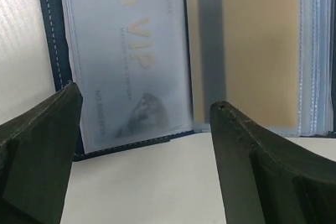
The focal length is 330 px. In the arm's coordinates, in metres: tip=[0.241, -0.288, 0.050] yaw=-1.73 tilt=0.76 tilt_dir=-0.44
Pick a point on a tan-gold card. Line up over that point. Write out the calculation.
Tan-gold card: at (256, 43)
Spot straight below the gripper: (131, 95)
Error right in the image ≈ 0.057 m
Error up in the image ≈ 0.028 m
Image right, in the arm's axes = (cos(yaw), sin(yaw)) = (cos(-1.73), sin(-1.73)) = (-0.159, -0.987)
Image up, in the arm's axes = (-sin(yaw), cos(yaw)) = (0.987, -0.159)
Move = error right * image right + error up * image up = 0.057 * (-0.159, -0.987) + 0.028 * (0.987, -0.159) = (0.019, -0.061) m
New position = tip + move = (0.241, -0.288) + (0.019, -0.061) = (0.260, -0.349) m
Distance to move = sqrt(0.019^2 + (-0.061)^2) = 0.064 m
Already lined up (within 0.02 m)? 0.064 >= 0.02, so no
